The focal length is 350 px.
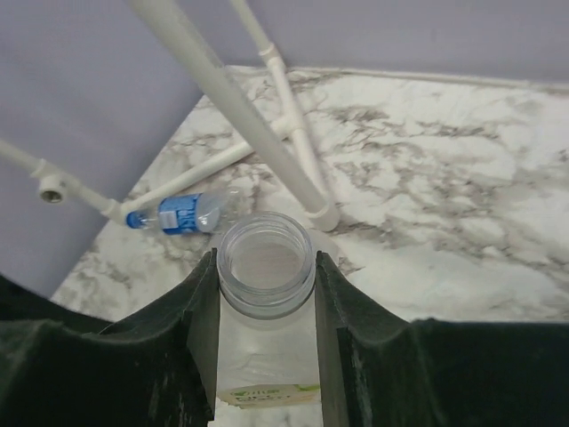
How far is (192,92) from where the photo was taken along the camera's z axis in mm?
787

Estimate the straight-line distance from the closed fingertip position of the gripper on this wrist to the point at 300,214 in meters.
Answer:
0.330

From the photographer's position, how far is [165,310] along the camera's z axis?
0.088 meters

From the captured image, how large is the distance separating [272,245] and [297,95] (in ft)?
1.685

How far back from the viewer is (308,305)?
0.478 feet

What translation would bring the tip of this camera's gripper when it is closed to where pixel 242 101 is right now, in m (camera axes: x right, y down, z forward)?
(-0.030, -0.110, 0.127)

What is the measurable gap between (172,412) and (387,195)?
0.394 m

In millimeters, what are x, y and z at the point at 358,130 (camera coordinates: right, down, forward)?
(103, -124, 504)

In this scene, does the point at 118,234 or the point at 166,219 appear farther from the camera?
the point at 118,234

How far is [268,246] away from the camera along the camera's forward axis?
5.69 inches

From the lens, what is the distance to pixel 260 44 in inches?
24.55

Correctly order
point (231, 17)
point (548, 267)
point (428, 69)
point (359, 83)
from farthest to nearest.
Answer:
1. point (231, 17)
2. point (359, 83)
3. point (428, 69)
4. point (548, 267)

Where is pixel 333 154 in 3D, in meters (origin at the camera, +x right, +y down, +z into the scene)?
(0.067, -0.089, 0.503)

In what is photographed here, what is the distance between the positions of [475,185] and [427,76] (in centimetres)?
19.6

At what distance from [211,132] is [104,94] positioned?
0.212 m

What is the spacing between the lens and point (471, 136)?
417mm

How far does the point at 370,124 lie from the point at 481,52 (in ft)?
0.521

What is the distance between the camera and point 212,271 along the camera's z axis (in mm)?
120

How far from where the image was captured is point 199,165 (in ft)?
1.947

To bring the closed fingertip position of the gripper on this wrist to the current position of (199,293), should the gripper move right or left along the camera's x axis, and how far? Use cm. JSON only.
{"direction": "left", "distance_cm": 1.9}

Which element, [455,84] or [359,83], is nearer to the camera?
[455,84]

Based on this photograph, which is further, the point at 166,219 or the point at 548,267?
the point at 166,219

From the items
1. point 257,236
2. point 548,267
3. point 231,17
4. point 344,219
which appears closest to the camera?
point 257,236

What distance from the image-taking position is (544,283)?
1.026 ft

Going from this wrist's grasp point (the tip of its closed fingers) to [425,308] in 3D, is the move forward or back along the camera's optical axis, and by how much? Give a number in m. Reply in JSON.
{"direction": "forward", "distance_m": 0.200}

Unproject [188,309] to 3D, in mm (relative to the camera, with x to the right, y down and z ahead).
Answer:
(-25, 24, 88)

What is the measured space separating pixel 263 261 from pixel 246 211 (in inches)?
15.22
